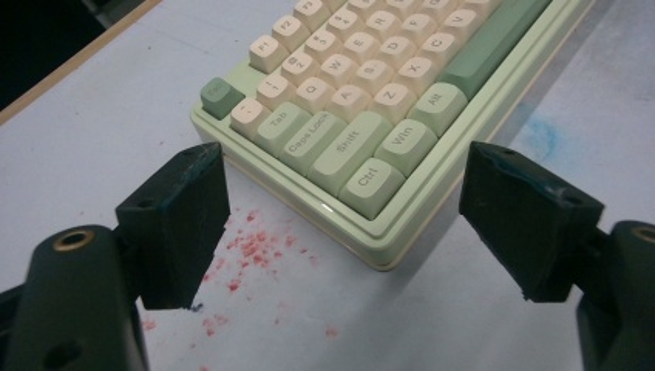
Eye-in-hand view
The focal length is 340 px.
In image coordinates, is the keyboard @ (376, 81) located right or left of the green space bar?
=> left
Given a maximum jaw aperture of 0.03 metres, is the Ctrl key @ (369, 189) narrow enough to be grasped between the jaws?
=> Yes.
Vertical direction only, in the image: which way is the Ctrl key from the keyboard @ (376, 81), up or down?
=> down
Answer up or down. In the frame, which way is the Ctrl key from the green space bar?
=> down
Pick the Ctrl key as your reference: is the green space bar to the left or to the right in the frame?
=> right
